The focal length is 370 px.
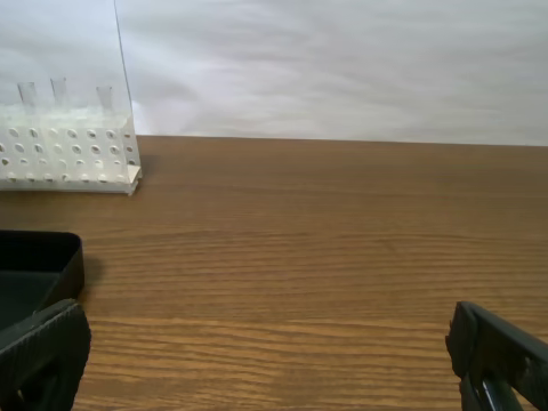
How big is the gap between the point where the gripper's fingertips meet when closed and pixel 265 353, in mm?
203

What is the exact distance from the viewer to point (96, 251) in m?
0.371

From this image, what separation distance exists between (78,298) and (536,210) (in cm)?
53.2

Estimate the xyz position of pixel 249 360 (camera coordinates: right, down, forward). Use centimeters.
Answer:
(-1.8, 11.6, 27.6)

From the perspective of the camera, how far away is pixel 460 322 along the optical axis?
0.299 ft

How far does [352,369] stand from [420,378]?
5.0 centimetres

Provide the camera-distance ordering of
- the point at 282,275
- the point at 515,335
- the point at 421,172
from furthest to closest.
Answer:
the point at 421,172 > the point at 282,275 > the point at 515,335

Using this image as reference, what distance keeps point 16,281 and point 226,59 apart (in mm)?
403

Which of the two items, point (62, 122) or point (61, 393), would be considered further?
point (62, 122)

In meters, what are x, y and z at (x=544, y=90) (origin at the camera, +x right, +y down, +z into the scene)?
(0.431, -0.183, 0.596)

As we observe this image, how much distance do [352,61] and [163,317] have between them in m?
0.457

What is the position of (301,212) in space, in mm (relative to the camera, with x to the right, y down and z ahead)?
(33, 9, 447)

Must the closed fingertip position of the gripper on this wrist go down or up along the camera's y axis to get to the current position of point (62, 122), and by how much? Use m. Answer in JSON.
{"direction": "up", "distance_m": 0.125}

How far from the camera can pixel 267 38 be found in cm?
54.6

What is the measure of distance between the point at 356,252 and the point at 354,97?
1.013ft

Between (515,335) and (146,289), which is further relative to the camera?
(146,289)

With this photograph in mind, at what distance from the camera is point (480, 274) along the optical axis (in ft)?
1.209

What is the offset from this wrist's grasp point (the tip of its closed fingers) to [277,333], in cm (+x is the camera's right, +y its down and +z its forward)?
(0.4, 7.3, 20.1)

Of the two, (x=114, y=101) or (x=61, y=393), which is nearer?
(x=61, y=393)

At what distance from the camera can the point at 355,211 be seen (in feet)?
1.489

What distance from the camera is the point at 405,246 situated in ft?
1.318

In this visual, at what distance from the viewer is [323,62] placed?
1.859ft

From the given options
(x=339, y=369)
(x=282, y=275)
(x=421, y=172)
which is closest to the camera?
(x=339, y=369)

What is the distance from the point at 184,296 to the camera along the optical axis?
1.073 ft

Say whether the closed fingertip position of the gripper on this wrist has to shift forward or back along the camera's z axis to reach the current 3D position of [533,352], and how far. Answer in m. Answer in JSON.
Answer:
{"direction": "back", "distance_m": 0.030}

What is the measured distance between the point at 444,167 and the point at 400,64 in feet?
0.560

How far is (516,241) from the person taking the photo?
0.417 meters
